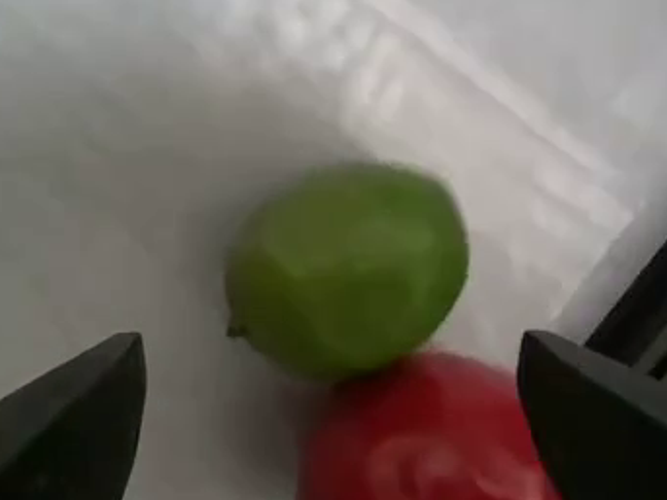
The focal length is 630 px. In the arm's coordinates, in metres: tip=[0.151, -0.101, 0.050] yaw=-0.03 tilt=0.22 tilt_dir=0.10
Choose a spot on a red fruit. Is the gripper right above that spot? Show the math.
Red fruit: pixel (434, 483)
Where the gripper would land: (297, 310)
Offset right in the picture ≈ 0.024 m
Offset up in the picture ≈ -0.031 m
Picture right, in the arm's axes = (cos(yaw), sin(yaw)) = (cos(-0.03), sin(-0.03)) = (1.000, -0.030)
Picture up, in the arm's axes = (-sin(yaw), cos(yaw)) = (0.030, 1.000)
Move = offset right · picture right + offset up · picture up = 0.024 · (1.000, -0.030) + (-0.031) · (0.030, 1.000) = (0.023, -0.032) m
Target = tip + move = (0.151, -0.101) + (0.023, -0.032) = (0.174, -0.133) m
Distance to move = √(0.023² + (-0.032)²) = 0.039 m
Lined up (within 0.02 m)? 0.039 ≥ 0.02, so no
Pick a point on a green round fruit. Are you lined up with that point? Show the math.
Green round fruit: pixel (349, 271)
Where the gripper would land: (297, 310)
Offset right in the picture ≈ 0.011 m
Offset up in the picture ≈ 0.008 m
Picture right, in the arm's axes = (cos(yaw), sin(yaw)) = (cos(-0.03), sin(-0.03)) = (1.000, -0.030)
Picture up, in the arm's axes = (-sin(yaw), cos(yaw)) = (0.030, 1.000)
Move = offset right · picture right + offset up · picture up = 0.011 · (1.000, -0.030) + 0.008 · (0.030, 1.000) = (0.011, 0.008) m
Target = tip + move = (0.151, -0.101) + (0.011, 0.008) = (0.162, -0.093) m
Distance to move = √(0.011² + 0.008²) = 0.014 m
Lined up (within 0.02 m)? 0.014 < 0.02, so yes
